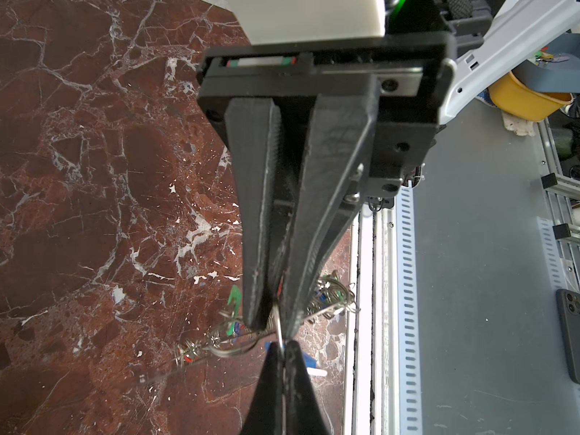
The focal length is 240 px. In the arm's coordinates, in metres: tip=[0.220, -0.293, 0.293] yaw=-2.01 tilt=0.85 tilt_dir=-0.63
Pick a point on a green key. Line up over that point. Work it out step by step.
Green key: pixel (234, 299)
Spot straight below the gripper: (241, 327)
Gap right in the picture ≈ -0.013 m
Gap up in the picture ≈ 0.036 m
Picture right, in the arm's axes = (cos(yaw), sin(yaw)) = (cos(-2.01), sin(-2.01)) = (-0.425, -0.905)
Picture up, in the arm's axes = (-sin(yaw), cos(yaw)) = (0.905, -0.425)
Move = gap right × picture right + gap up × picture up = -0.013 × (-0.425, -0.905) + 0.036 × (0.905, -0.425) = (0.038, -0.004) m
Target = tip + move = (0.220, -0.293) + (0.038, -0.004) = (0.258, -0.297) m
Distance to move = √(0.038² + (-0.004)²) = 0.038 m
Lined up before moving (within 0.02 m)? 0.038 ≥ 0.02, so no
